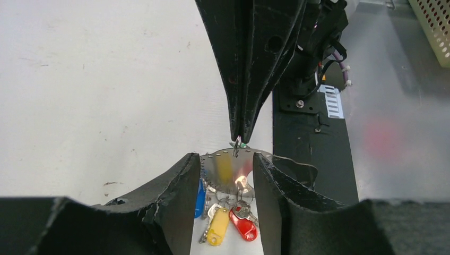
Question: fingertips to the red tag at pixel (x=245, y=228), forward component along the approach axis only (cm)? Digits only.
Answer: 1.5

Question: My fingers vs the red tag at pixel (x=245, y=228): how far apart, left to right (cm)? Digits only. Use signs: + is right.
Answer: 2.5

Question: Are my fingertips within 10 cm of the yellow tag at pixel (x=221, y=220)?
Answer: no

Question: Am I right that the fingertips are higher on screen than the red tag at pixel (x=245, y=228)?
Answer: yes

